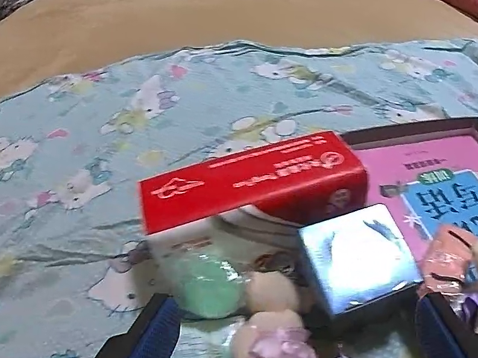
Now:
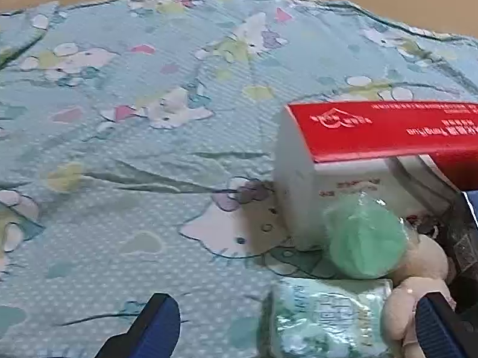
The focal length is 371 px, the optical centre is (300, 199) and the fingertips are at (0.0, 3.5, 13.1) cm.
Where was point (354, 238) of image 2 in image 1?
[192, 289]
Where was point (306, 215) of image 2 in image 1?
[168, 272]
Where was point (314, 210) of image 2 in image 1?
[169, 267]
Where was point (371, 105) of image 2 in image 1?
[209, 165]
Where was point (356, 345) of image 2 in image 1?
out of view
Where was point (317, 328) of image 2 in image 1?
out of view
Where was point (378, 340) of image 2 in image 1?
out of view
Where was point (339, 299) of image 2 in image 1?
[193, 338]
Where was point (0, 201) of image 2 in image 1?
out of view
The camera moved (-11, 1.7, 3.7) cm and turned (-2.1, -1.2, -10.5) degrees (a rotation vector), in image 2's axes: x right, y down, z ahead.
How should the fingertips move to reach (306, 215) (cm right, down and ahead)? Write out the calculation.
In image 1: (168, 272)
Lens distortion: too large to triangulate
Estimated depth ~ 23.1 cm
Right of the camera = (x - centre x) * depth / focal length = (306 - 300) * 23.1 / 371 = 0.4 cm
Down from the camera = (y - centre y) * depth / focal length = (215 - 199) * 23.1 / 371 = 1.0 cm
From the fingertips = (right, down, depth) - fingertips = (0.4, 1.0, 23.1) - (0.0, 3.5, 13.1) = (0.4, -2.5, 10.0) cm
Between the fingers? no
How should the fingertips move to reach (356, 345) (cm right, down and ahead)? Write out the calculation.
In image 1: out of view, so can't triangulate
Estimated depth ~ 20.1 cm
Right of the camera ~ 3.2 cm
Down from the camera ~ 8.5 cm
From the fingertips = (right, down, depth) - fingertips = (3.2, 8.5, 20.1) - (0.0, 3.5, 13.1) = (3.2, 5.0, 7.0) cm
Between the fingers? no
